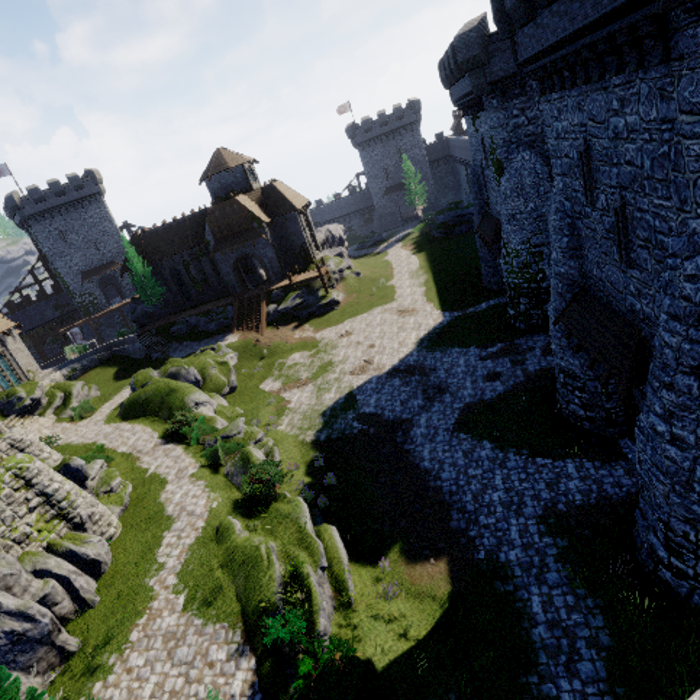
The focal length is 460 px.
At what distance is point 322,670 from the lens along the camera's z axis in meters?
12.1

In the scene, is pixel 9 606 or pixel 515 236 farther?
pixel 515 236

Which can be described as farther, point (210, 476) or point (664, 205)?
point (210, 476)

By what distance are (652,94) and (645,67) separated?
0.60 m

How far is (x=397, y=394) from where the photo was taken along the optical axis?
2747cm

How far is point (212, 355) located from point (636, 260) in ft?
106

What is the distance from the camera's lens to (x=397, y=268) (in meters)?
52.8

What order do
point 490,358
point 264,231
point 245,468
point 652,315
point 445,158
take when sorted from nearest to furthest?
point 652,315, point 245,468, point 490,358, point 264,231, point 445,158

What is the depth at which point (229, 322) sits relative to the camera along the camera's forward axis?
1774 inches

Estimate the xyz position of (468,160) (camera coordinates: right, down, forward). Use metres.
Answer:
(14.17, -22.84, 57.44)

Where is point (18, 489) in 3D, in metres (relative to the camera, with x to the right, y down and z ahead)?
(-12.59, 5.28, 16.82)

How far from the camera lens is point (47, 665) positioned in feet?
44.7

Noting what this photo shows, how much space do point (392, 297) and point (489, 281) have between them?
935 centimetres

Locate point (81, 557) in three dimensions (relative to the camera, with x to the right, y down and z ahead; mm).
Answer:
(-10258, 7918, 17000)

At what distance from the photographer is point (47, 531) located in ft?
56.4

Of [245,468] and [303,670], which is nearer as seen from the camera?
[303,670]

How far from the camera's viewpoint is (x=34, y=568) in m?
15.6

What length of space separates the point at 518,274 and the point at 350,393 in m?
12.7

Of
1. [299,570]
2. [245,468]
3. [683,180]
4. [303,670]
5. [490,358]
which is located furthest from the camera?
[490,358]

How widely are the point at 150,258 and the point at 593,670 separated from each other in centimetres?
5168

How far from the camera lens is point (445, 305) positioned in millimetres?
38373

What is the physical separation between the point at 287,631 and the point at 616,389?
14.6 metres

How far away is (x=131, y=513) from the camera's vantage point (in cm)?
2066
